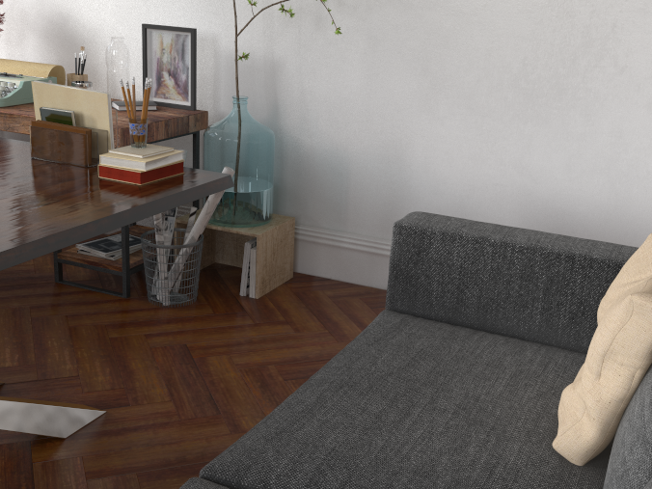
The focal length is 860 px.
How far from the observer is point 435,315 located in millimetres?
2730

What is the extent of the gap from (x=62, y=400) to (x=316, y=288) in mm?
1420

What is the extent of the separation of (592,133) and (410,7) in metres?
0.94

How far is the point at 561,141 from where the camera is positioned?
11.5ft

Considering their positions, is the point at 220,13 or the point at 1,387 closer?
the point at 1,387

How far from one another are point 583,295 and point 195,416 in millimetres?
1279

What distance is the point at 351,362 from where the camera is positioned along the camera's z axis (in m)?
2.33

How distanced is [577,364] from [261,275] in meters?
1.75

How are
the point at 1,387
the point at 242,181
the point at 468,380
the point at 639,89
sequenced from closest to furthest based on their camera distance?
the point at 468,380 → the point at 1,387 → the point at 639,89 → the point at 242,181

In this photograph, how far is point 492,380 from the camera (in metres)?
2.23

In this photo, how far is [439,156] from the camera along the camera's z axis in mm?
3750

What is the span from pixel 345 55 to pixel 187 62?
0.73 metres

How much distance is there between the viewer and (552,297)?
2.55 meters

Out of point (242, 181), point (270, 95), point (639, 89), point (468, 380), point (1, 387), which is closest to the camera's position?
point (468, 380)

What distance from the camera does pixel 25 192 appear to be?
242 cm

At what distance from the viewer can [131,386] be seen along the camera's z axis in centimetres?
296

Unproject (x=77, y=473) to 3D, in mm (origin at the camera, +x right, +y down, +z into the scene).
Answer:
(-696, 643, 2444)

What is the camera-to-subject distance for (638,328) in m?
1.73

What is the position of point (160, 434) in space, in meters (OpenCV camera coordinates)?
(-0.51, 0.58, 2.66)

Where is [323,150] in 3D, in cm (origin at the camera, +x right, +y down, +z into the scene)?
(-1, -43, 398)

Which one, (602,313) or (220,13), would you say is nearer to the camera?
(602,313)

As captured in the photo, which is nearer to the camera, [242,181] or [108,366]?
[108,366]

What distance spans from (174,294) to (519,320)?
1686mm
